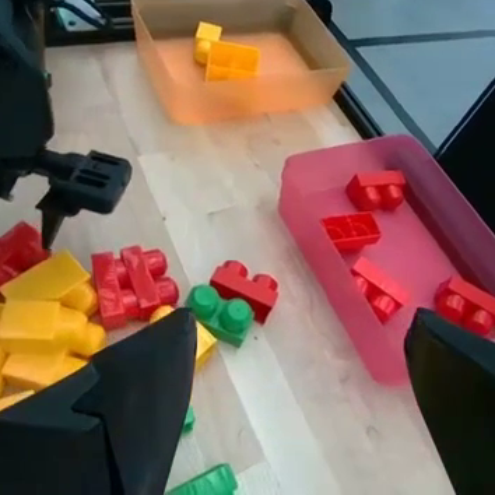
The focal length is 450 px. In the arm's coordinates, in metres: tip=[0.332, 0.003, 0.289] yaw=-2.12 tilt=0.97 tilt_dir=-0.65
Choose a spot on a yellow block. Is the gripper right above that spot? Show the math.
Yellow block: pixel (53, 280)
Where the gripper would land: (221, 480)
Offset right in the picture ≈ -0.151 m
Offset up in the picture ≈ 0.147 m
Picture right, in the arm's axes = (cos(yaw), sin(yaw)) = (cos(-2.12), sin(-2.12)) = (-0.522, -0.853)
Picture up, in the arm's axes = (-sin(yaw), cos(yaw)) = (0.853, -0.522)
Move = offset right × picture right + offset up × picture up = -0.151 × (-0.522, -0.853) + 0.147 × (0.853, -0.522) = (0.204, 0.052) m
New position = tip + move = (0.332, 0.003) + (0.204, 0.052) = (0.536, 0.055) m
Length of the move = √(0.204² + 0.052²) = 0.211 m
Lined up (within 0.02 m)? 0.211 ≥ 0.02, so no
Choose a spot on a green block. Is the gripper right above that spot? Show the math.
Green block: pixel (224, 315)
Where the gripper would land: (221, 480)
Offset right in the picture ≈ -0.005 m
Offset up in the picture ≈ 0.128 m
Picture right, in the arm's axes = (cos(yaw), sin(yaw)) = (cos(-2.12), sin(-2.12)) = (-0.522, -0.853)
Picture up, in the arm's axes = (-sin(yaw), cos(yaw)) = (0.853, -0.522)
Move = offset right × picture right + offset up × picture up = -0.005 × (-0.522, -0.853) + 0.128 × (0.853, -0.522) = (0.112, -0.063) m
New position = tip + move = (0.332, 0.003) + (0.112, -0.063) = (0.444, -0.060) m
Length of the move = √(0.112² + (-0.063)²) = 0.129 m
Lined up (within 0.02 m)? 0.129 ≥ 0.02, so no
